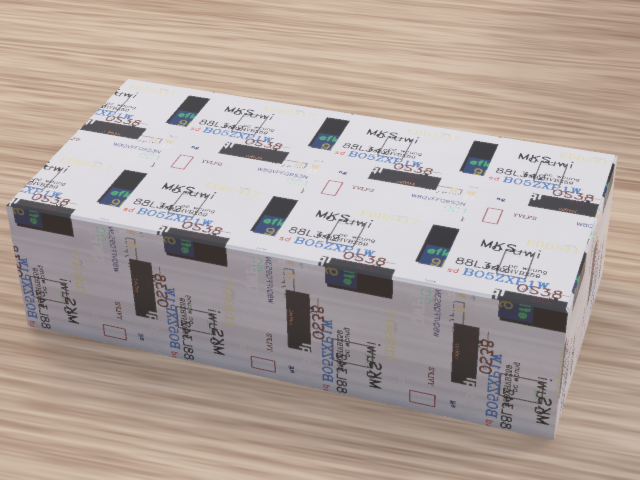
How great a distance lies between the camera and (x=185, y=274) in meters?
0.409

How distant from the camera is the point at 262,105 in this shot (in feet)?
1.530

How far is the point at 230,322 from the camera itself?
0.414 meters

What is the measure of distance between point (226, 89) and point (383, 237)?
0.200 meters

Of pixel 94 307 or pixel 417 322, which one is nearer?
pixel 417 322

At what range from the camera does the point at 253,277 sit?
0.401 meters

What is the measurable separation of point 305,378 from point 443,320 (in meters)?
0.055

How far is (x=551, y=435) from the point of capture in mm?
396

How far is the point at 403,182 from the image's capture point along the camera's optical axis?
1.392 feet

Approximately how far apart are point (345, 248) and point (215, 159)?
0.217 feet

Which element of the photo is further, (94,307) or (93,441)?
(94,307)

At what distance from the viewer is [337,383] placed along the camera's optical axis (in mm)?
414

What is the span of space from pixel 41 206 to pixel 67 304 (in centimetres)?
3.6

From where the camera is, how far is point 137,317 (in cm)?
42.7

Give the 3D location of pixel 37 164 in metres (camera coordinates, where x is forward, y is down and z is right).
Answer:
(0.531, -0.030, -0.112)

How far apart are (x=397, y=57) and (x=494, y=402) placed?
0.242 m

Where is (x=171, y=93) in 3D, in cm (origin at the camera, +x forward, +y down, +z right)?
(47.5, -5.2, -5.3)

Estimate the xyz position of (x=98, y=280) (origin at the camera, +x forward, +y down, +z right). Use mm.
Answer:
(423, 13, -70)

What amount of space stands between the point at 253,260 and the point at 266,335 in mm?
28

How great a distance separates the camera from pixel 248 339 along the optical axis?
1.364 ft
